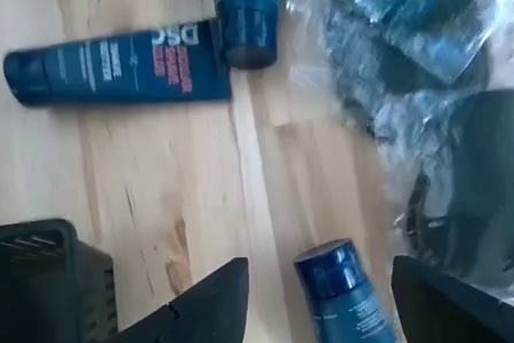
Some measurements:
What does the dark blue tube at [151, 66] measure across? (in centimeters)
Close to 3.1 centimeters.
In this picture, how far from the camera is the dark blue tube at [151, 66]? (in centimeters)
Roughly 18.0 centimeters from the viewpoint.
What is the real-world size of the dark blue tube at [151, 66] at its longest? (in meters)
close to 0.098 meters
